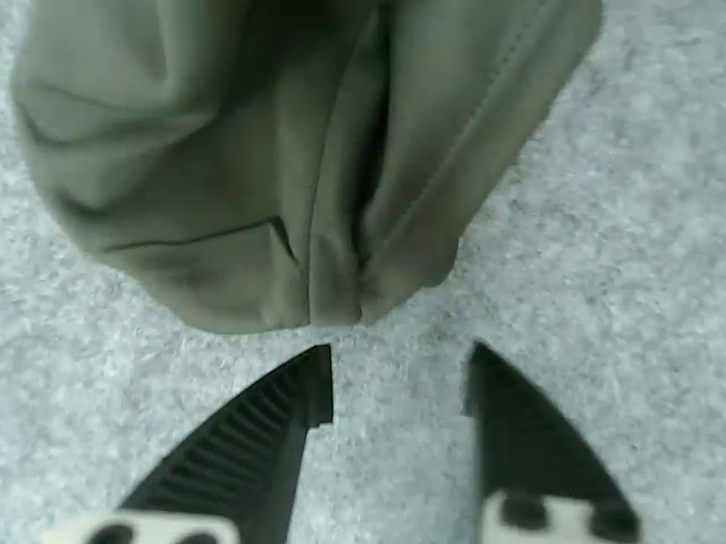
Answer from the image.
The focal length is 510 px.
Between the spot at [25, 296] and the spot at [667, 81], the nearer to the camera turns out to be the spot at [667, 81].
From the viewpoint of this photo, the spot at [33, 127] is 121 mm away.
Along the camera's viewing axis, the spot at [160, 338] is 179 mm out.
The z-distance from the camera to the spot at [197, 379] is 182 mm.
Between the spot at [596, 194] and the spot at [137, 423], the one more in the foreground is the spot at [596, 194].
